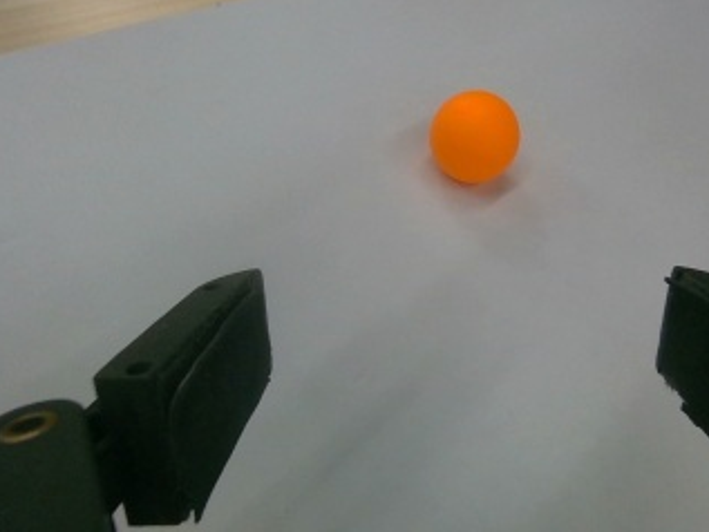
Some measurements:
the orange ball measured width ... 3.8 cm
